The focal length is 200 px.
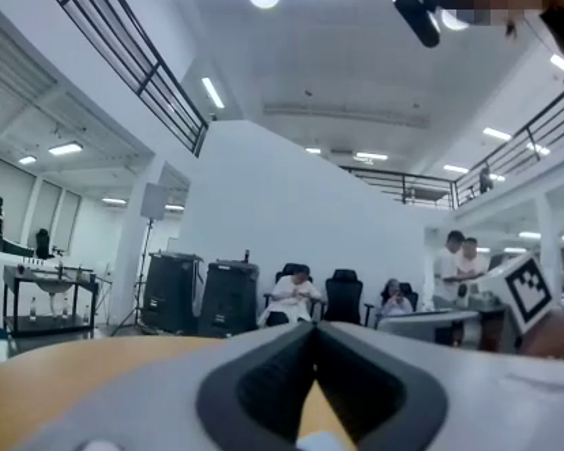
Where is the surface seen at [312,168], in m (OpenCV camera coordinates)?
(0.436, -0.830, 2.887)

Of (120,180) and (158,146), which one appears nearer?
(158,146)

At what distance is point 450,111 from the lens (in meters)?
3.443

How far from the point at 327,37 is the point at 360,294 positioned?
4.200m

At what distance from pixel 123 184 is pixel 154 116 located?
2665 mm

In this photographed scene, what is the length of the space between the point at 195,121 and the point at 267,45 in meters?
1.945

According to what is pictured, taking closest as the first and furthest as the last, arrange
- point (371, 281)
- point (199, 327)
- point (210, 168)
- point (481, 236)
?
point (199, 327)
point (371, 281)
point (210, 168)
point (481, 236)

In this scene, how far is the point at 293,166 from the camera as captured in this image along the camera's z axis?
2.909 meters

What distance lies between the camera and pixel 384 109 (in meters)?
4.230

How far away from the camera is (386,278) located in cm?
244.8

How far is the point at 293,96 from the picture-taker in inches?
171.53

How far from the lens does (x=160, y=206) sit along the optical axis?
203.2 centimetres

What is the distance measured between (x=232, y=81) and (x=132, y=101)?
2.439m

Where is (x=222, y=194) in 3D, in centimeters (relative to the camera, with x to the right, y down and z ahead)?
(-85.5, -44.9, 291.9)

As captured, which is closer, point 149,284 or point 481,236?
point 149,284

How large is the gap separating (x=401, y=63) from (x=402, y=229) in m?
3.269

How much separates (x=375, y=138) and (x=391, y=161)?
47.22 inches

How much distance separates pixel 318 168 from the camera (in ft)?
9.470

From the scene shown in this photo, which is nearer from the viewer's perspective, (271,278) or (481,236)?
(271,278)

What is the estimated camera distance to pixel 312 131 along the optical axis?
17.894 feet

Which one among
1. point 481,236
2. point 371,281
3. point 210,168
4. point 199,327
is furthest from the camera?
point 481,236

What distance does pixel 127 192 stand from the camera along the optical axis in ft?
13.641

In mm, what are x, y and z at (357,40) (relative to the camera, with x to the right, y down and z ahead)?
(1255, -3289, 2738)
